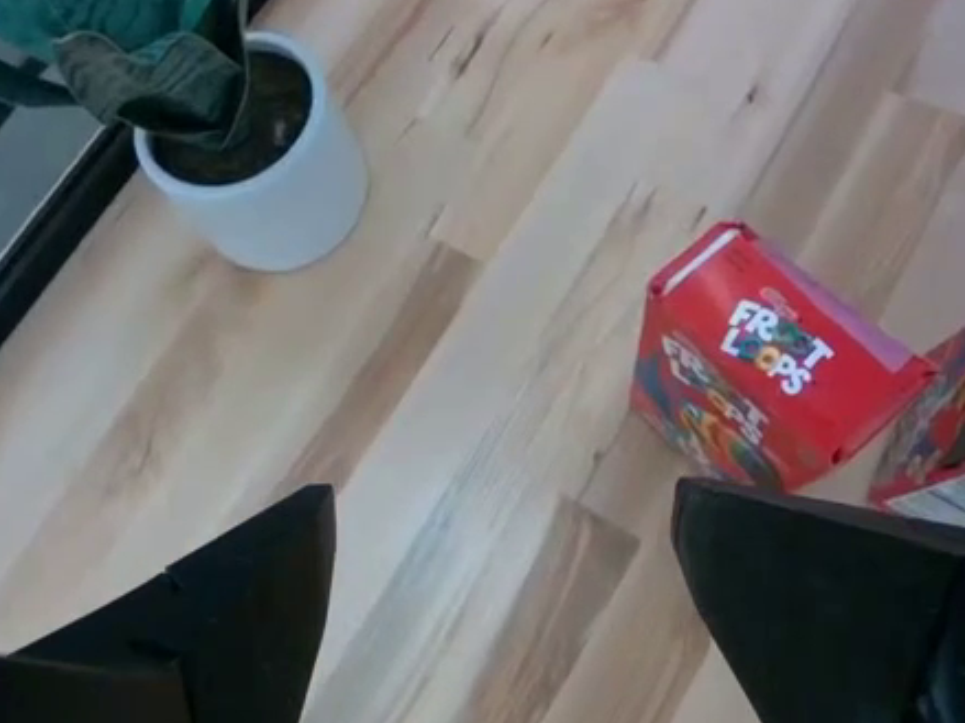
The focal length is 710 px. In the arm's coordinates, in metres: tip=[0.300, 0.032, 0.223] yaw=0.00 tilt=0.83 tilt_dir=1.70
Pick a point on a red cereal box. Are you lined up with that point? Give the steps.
Red cereal box: at (772, 381)
Spot straight below the gripper: (533, 667)
Gap right in the image ~ 0.077 m
Gap up in the image ~ 0.064 m
Image right, in the arm's axes = (cos(yaw), sin(yaw)) = (cos(0.00), sin(0.00)) = (1.000, 0.000)
Image up, in the arm's axes = (-sin(yaw), cos(yaw)) = (0.000, 1.000)
Move = gap right * image right + gap up * image up = 0.077 * (1.000, 0.000) + 0.064 * (0.000, 1.000) = (0.077, 0.064) m
Goal = tip + move = (0.300, 0.032) + (0.077, 0.064) = (0.377, 0.096) m
Distance to move = sqrt(0.077**2 + 0.064**2) = 0.100 m
Lined up (within 0.02 m)? 0.100 >= 0.02, so no
